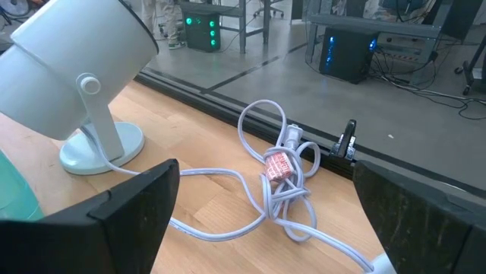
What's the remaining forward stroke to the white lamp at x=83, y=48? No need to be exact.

Approximately 16 cm.

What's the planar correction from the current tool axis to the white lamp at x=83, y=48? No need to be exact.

Left 17 cm, up 5 cm.

